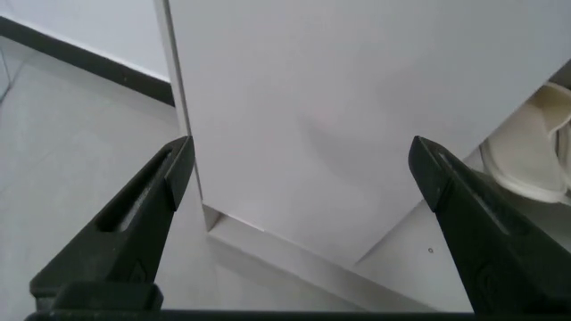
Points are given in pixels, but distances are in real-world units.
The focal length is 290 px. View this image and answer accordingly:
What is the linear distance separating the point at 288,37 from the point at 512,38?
14.4 cm

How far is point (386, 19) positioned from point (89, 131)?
0.775 m

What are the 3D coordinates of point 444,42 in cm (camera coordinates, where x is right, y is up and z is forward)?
(10.3, 7.6, 18.6)

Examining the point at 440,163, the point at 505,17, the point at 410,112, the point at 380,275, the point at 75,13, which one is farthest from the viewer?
the point at 75,13

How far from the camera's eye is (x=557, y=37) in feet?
0.534

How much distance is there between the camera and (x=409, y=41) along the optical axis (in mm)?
193

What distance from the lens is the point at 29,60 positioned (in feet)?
2.721

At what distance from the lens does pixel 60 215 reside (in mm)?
609

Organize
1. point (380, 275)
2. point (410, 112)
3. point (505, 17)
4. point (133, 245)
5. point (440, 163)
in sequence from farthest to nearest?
1. point (380, 275)
2. point (410, 112)
3. point (505, 17)
4. point (440, 163)
5. point (133, 245)

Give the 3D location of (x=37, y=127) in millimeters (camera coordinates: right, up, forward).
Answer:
(-615, 79, 715)

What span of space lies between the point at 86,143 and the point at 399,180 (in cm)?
73.5

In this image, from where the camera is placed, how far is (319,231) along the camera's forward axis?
1.382ft

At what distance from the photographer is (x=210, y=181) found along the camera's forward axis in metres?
0.436

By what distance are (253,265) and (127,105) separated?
544 mm

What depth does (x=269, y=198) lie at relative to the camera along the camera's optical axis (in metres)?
0.407

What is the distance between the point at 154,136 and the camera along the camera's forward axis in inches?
29.09

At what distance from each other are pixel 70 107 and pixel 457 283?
96.2 centimetres

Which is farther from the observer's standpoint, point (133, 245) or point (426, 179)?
point (426, 179)

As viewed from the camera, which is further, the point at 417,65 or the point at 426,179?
the point at 417,65

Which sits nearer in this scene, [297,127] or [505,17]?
[505,17]

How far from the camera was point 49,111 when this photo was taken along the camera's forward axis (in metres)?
0.744

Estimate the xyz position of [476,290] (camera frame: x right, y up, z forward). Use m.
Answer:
(0.056, -0.038, 0.085)

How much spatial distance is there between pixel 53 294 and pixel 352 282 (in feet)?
2.016
